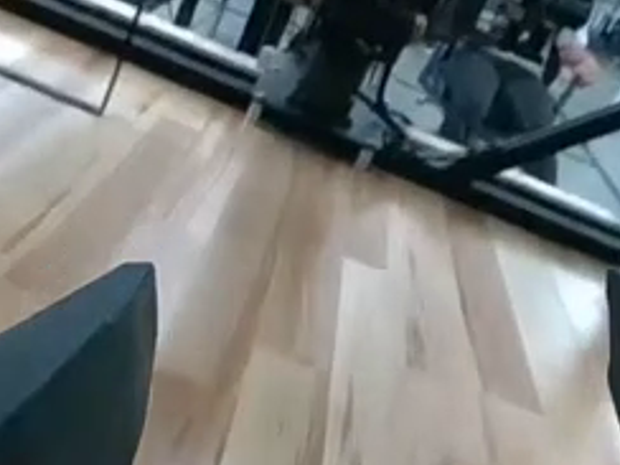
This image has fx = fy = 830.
1. I need to know which is nearer the camera, the spot at <288, 270> or the spot at <326, 417>.
The spot at <326, 417>
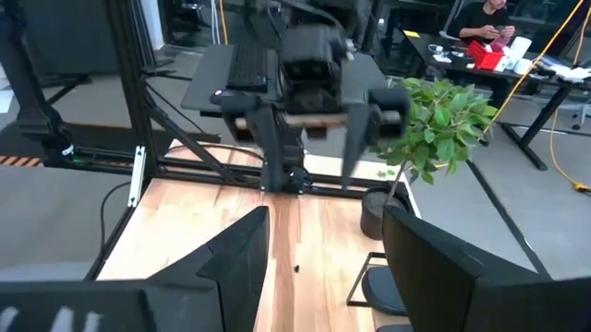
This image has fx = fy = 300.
2. I need to know which is nearer the camera, the spot at <472, 216> or the spot at <516, 106>.
The spot at <472, 216>
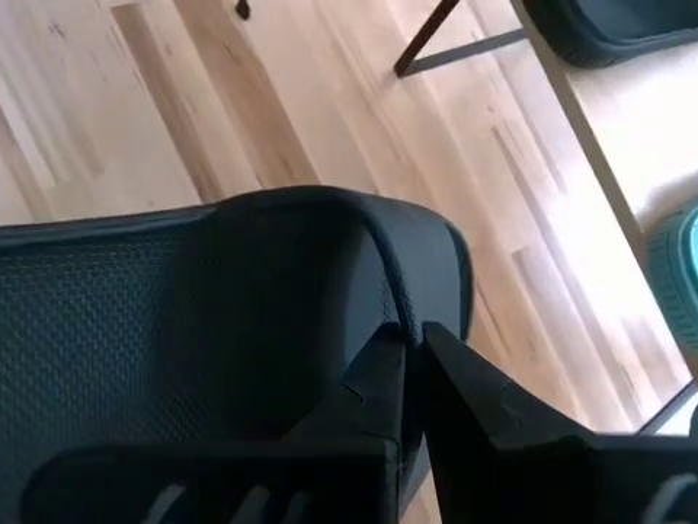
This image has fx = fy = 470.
3. I need to know which is nearer the camera, the spot at <35, 162> or the spot at <160, 479>.
The spot at <160, 479>
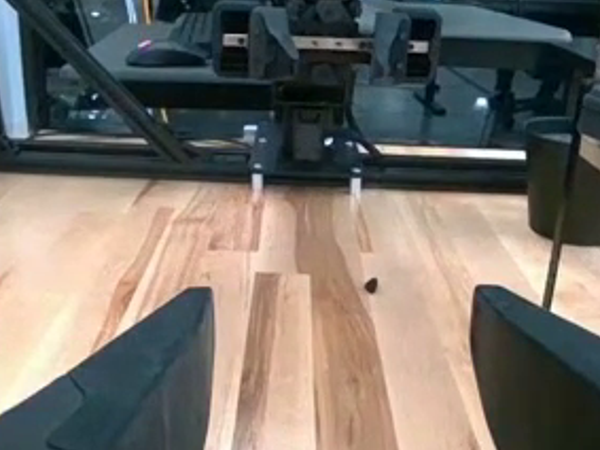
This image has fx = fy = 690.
4. I need to know which is nearer the camera, the spot at <300, 126> or the spot at <581, 209>.
The spot at <581, 209>
